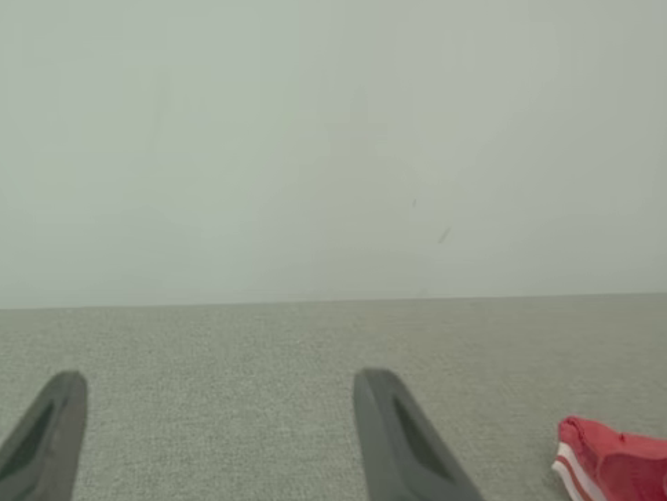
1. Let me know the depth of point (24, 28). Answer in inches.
22.1 inches.
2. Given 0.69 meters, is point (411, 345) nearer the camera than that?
Yep.
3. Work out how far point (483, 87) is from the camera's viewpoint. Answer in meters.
0.666 meters.
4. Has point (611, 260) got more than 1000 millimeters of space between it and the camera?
Nope.
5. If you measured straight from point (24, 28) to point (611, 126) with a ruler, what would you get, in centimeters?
53.8 centimeters.
